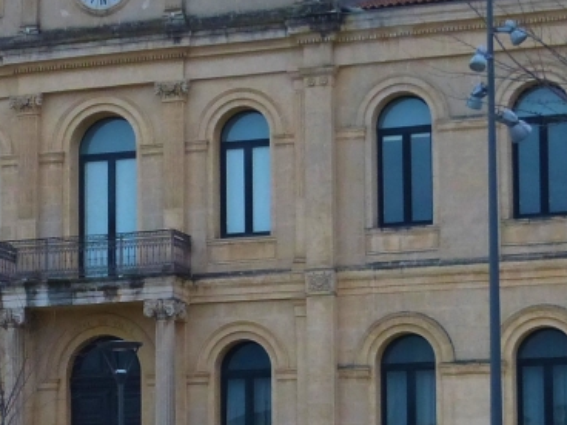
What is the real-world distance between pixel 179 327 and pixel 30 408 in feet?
12.0

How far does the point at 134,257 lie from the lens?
40550mm

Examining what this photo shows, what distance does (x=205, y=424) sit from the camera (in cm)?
3995

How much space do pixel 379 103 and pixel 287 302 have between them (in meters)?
4.18

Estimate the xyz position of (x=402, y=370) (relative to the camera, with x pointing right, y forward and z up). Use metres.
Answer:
(2.23, 39.07, -2.96)

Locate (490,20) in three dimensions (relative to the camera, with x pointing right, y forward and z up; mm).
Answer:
(2582, 25900, 2392)

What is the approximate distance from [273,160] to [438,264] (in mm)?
3918

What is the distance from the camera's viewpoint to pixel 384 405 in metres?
39.1

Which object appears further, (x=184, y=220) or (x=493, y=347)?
(x=184, y=220)

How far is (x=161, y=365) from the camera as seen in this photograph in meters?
39.7

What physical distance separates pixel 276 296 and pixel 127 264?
122 inches

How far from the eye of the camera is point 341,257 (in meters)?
39.4

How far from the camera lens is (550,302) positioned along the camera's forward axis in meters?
37.8

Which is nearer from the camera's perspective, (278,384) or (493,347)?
(493,347)

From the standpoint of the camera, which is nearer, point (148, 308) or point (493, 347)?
point (493, 347)

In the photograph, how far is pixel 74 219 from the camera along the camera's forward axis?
41.6m

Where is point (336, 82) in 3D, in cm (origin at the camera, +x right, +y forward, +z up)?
(102, 3974, 250)

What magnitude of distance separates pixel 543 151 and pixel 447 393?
4.78m

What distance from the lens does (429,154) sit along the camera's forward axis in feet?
128

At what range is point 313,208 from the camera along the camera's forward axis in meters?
39.4

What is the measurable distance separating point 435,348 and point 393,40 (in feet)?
19.2
